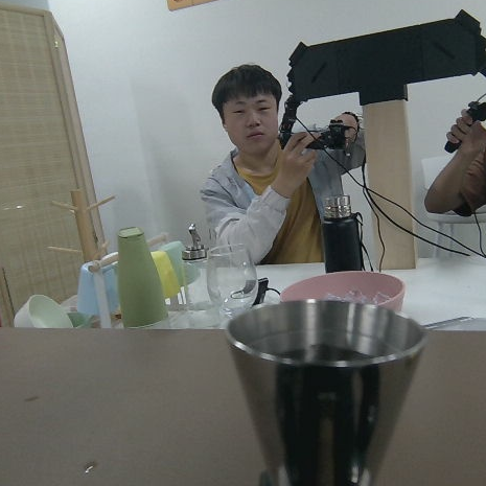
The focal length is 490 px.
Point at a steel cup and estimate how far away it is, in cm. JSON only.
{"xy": [326, 393], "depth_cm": 19.7}
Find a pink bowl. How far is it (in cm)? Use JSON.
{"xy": [344, 290], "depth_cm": 85.2}
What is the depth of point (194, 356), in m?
0.581
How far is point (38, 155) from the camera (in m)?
1.805
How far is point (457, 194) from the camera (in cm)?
145.1
